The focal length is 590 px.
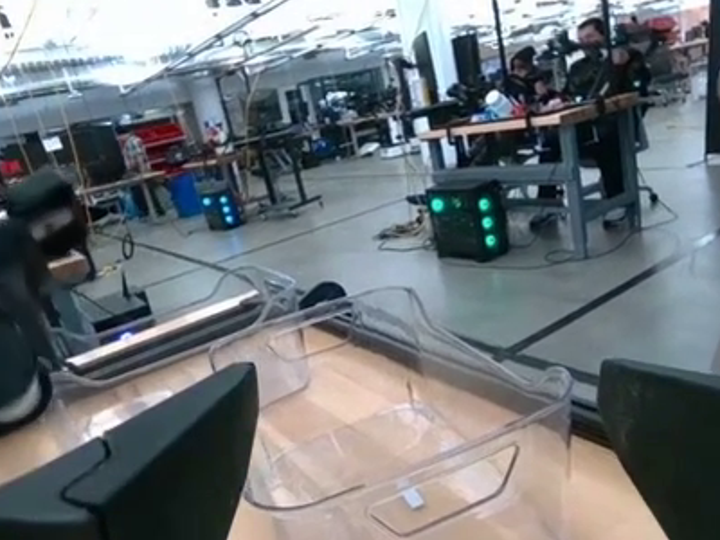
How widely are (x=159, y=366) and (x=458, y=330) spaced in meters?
2.167

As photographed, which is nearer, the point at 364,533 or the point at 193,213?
the point at 364,533

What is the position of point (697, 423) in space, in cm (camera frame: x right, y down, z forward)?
(4.6, 2.1, 7.7)

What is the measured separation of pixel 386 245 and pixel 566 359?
215.9 centimetres

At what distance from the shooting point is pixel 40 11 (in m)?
4.635

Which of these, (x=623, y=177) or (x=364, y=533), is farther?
(x=623, y=177)

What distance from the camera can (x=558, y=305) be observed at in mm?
2757

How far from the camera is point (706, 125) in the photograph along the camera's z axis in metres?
5.035

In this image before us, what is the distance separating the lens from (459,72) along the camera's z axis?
363.9cm

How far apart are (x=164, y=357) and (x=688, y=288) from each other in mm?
2562

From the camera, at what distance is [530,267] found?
333.4 centimetres

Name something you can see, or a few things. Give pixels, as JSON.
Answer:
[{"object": "clear tray", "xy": [413, 445]}]

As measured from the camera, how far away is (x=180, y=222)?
5.486 m

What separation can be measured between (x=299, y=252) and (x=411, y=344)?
395.0 cm

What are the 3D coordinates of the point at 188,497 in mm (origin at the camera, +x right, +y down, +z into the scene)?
(-23, 30, 77)

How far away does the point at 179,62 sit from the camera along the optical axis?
16.595ft

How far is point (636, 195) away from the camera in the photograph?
354.0 cm

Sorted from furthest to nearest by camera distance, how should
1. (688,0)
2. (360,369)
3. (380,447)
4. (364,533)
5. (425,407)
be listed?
(688,0) → (360,369) → (425,407) → (380,447) → (364,533)
